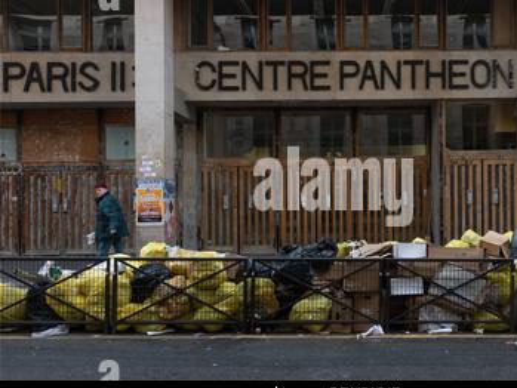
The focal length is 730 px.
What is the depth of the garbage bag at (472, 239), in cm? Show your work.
Edges: (463, 233), (480, 244)
Actual size: about 28.4 cm
Apparent size = sqrt((480 - 463)^2 + (244 - 233)^2) = 20 px
Distance = focal length * actual size / apparent size = 730 * 28.4 / 20 = 1036.6 cm
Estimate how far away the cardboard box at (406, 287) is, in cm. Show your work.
Edges: (389, 286), (423, 285)
Actual size: about 40.5 cm
Apparent size = sqrt((423 - 389)^2 + (286 - 285)^2) = 34 px
Distance = focal length * actual size / apparent size = 730 * 40.5 / 34 = 869.6 cm
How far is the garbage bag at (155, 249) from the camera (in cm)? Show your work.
Edges: (139, 252), (168, 252)
Actual size: about 36.8 cm
Apparent size = 168 - 139 = 29 px
Distance = focal length * actual size / apparent size = 730 * 36.8 / 29 = 926.3 cm
